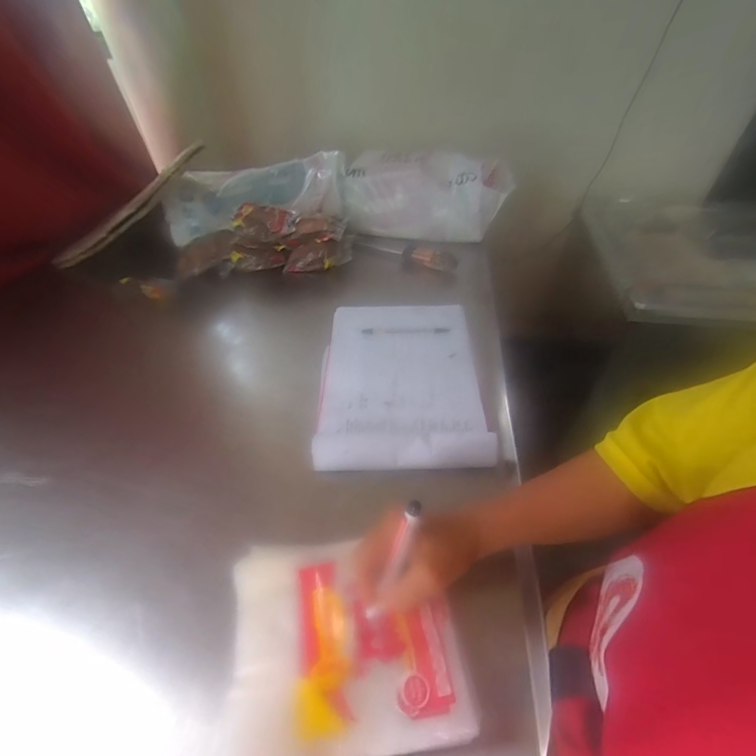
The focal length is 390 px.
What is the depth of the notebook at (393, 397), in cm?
55.1
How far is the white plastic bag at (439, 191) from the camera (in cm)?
83.1
